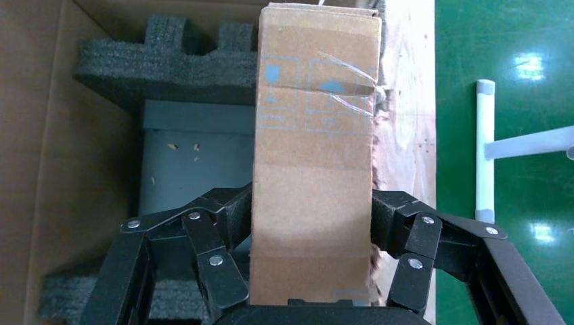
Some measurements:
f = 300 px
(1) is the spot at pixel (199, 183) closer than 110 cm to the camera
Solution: Yes
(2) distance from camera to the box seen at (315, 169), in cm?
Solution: Approx. 13 cm
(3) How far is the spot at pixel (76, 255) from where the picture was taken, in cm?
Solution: Approx. 35 cm
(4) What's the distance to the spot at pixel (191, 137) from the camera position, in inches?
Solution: Approx. 18 in
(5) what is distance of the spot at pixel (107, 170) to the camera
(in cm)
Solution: Approx. 40 cm
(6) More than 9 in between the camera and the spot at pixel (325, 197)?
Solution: No
